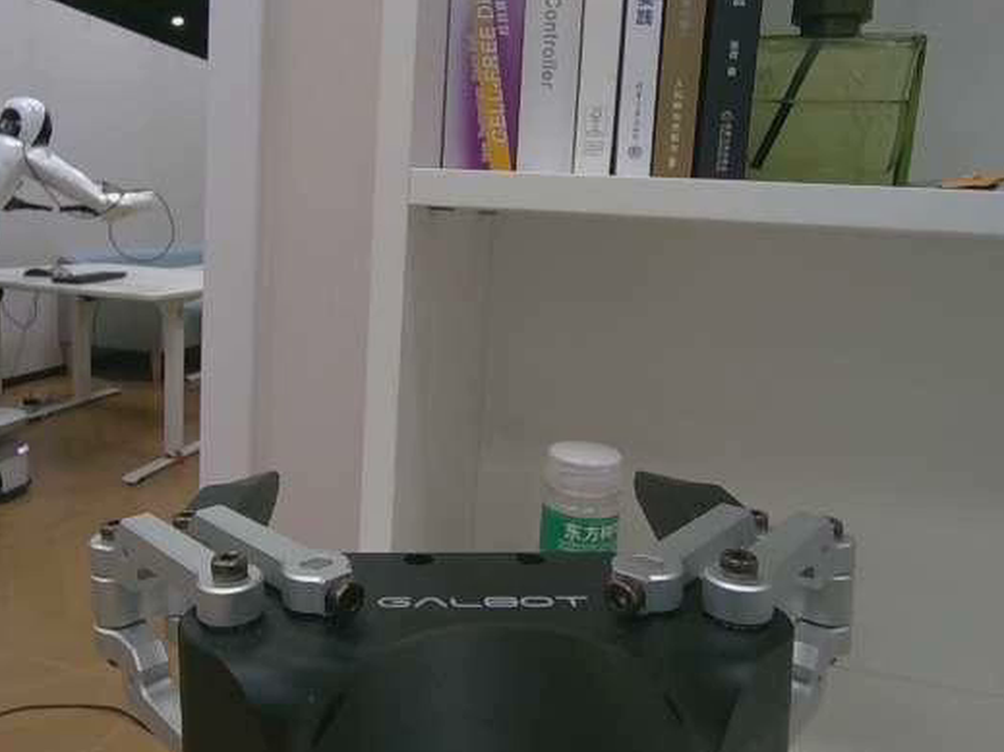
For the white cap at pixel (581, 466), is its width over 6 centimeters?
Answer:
Nope.
